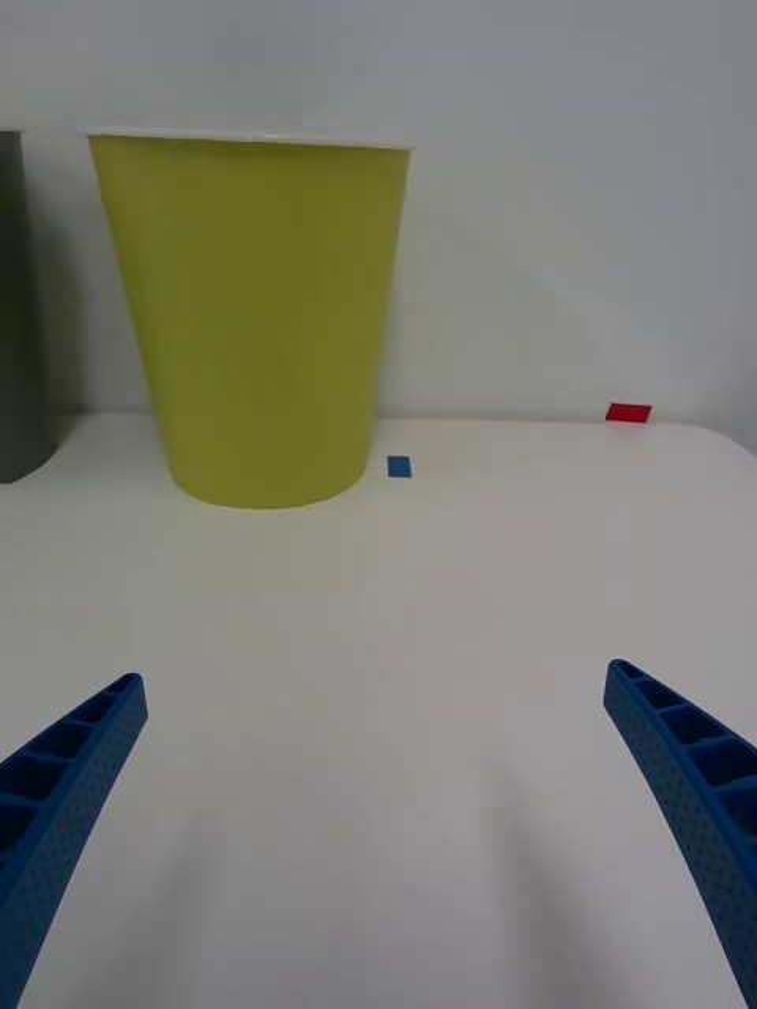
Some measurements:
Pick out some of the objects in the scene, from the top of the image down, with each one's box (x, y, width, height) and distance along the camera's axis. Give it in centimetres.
1. yellow-green cup: [90, 131, 320, 377], 35.0 cm
2. red tape piece: [606, 404, 47, 20], 62.2 cm
3. blue square sticker: [386, 456, 26, 22], 51.1 cm

